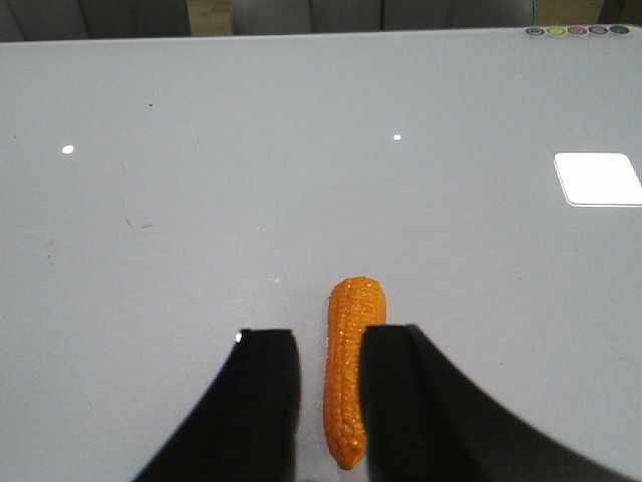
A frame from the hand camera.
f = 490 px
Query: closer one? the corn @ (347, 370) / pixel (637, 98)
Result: the corn @ (347, 370)
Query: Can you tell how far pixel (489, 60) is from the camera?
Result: ~0.670 m
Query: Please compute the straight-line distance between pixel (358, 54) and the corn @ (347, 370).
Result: ~0.503 m
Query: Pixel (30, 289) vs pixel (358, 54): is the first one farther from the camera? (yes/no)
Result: no
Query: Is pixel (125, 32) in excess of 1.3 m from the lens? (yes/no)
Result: no
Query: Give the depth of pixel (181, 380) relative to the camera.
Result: ~0.378 m
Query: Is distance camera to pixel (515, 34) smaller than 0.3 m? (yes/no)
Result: no
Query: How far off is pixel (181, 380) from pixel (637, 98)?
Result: ~0.594 m
